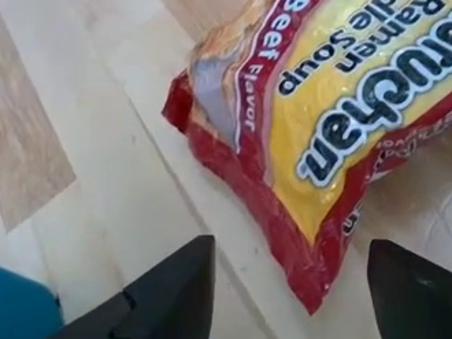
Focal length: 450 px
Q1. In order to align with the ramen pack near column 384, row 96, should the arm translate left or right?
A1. I'm going with right.

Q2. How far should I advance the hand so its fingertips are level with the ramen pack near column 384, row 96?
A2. 26 millimetres forward.

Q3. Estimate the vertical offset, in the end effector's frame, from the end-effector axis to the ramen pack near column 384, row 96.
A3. Go 34 millimetres up.

